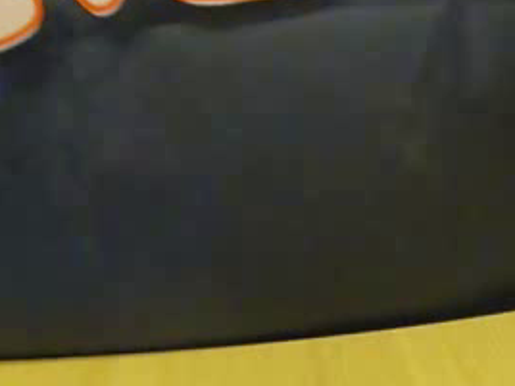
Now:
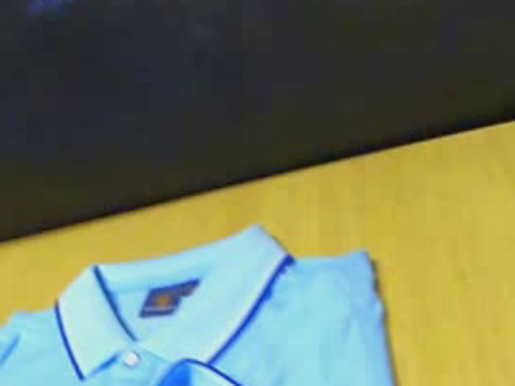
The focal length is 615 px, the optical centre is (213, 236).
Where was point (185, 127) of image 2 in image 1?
[56, 301]
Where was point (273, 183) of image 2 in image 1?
[124, 362]
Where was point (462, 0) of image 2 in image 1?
[308, 231]
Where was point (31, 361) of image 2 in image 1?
out of view
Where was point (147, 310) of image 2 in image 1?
out of view
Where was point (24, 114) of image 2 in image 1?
out of view
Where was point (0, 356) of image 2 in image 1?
out of view
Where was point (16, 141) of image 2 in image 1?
out of view
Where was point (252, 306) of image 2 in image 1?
out of view
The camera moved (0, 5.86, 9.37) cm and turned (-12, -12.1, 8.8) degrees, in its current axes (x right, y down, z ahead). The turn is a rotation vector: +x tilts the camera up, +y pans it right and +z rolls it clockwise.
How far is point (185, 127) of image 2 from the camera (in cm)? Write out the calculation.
Match in image 1: (56, 301)
Lens distortion: too large to triangulate
Estimated depth ≈ 47.3 cm
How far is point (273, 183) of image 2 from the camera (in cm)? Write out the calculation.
Match in image 1: (124, 362)
Lens distortion: too large to triangulate
Estimated depth ≈ 48.0 cm
